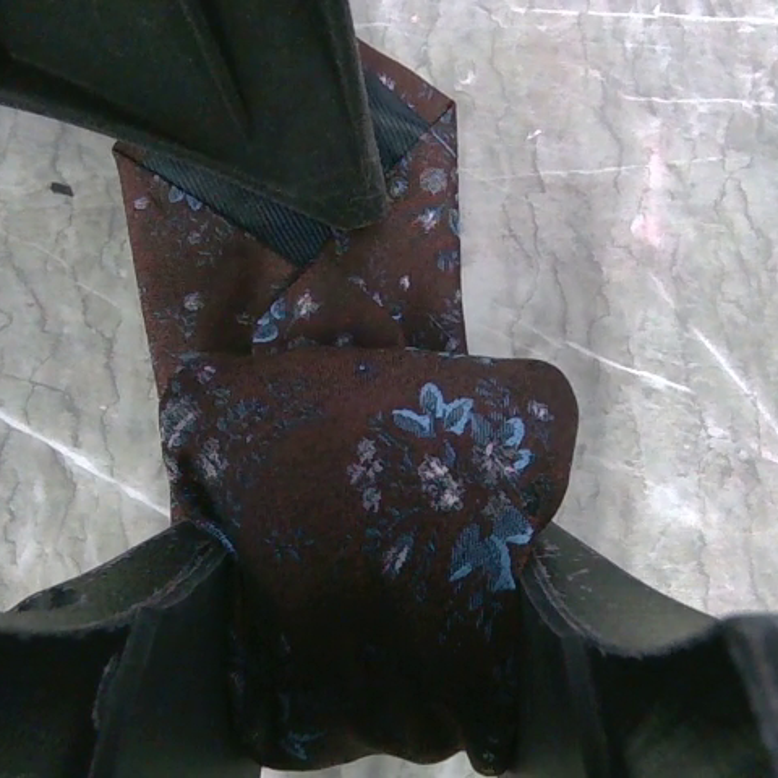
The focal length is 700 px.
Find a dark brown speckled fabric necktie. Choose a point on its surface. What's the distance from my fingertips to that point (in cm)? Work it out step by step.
Where the fingertips would meet: pixel (387, 475), depth ≈ 14.9 cm
Dark brown speckled fabric necktie: pixel (368, 446), depth ≈ 10.2 cm
Forward = object depth - fingertip depth = 10.2 - 14.9 = -4.7 cm
Right of the fingertips ≈ -0.1 cm
Down from the fingertips ≈ -1.0 cm
Distance = sqrt(forward^2 + right^2 + down^2) = sqrt((-4.7)^2 + (-0.1)^2 + (-1.0)^2) = 4.8 cm
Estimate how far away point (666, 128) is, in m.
0.17
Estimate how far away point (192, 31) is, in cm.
9.2
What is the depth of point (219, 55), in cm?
9.9
